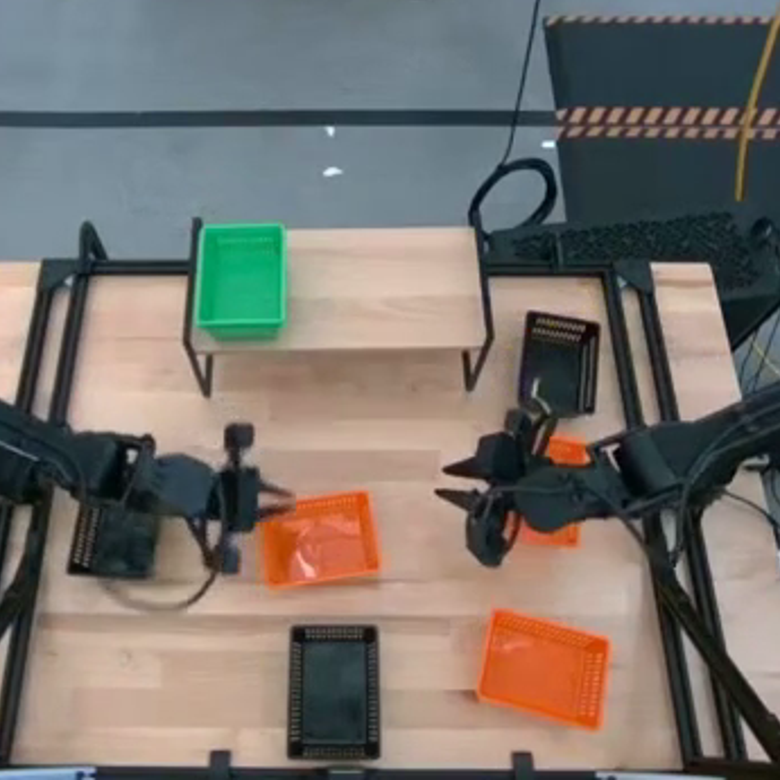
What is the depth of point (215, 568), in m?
0.850
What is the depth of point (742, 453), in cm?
84.2
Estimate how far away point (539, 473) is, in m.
0.687
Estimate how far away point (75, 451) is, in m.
0.771
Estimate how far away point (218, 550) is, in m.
0.853
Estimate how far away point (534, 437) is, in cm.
85.0
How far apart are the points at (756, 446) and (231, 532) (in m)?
0.618
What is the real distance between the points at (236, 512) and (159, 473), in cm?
10.4
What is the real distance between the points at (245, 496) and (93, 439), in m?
0.176
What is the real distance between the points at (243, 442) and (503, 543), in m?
0.320
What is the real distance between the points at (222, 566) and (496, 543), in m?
0.316
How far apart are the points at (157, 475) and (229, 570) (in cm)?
17.3
